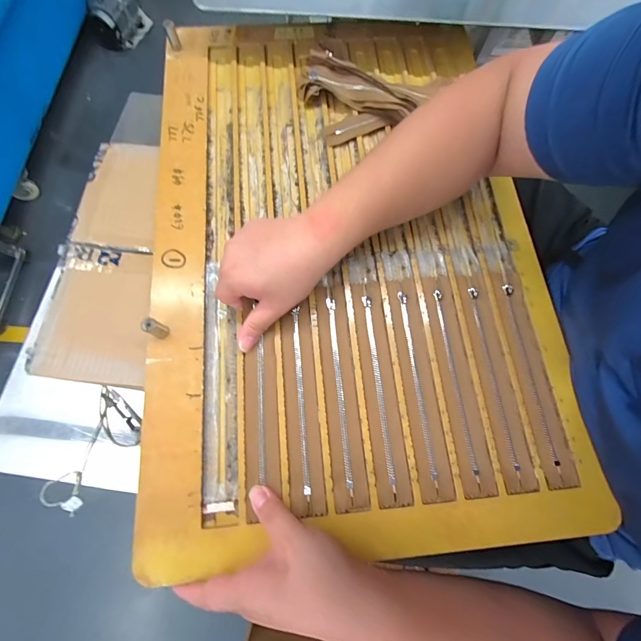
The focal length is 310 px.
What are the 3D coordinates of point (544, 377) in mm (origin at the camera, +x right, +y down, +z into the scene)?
(238, 61, 324)

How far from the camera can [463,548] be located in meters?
0.276

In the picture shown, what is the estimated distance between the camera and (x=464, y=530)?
0.923 feet

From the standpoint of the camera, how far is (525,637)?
9.72 inches

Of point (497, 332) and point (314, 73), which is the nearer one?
point (497, 332)

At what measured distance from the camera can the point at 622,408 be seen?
0.259m

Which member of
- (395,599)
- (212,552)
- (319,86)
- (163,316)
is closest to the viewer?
(395,599)

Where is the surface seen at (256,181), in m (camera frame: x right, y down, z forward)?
(-0.082, -0.179, 0.392)

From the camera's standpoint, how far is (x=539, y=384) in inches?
12.69

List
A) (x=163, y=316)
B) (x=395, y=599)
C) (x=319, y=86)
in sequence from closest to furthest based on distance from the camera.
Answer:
1. (x=395, y=599)
2. (x=163, y=316)
3. (x=319, y=86)

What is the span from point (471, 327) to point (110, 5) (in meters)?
2.114

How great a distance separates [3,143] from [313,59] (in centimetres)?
136.5

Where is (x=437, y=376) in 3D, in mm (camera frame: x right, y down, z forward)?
(124, 59, 321)

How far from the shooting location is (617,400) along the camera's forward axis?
0.264 metres

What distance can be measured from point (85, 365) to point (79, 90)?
1764 mm

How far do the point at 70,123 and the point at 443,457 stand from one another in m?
1.941

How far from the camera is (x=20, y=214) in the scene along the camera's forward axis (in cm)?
123.2

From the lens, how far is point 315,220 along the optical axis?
28.6cm

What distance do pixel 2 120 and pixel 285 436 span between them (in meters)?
1.597

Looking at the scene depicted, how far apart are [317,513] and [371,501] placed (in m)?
0.051

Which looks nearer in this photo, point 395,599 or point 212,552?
point 395,599

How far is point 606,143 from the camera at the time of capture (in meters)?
0.230

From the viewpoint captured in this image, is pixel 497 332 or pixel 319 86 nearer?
pixel 497 332
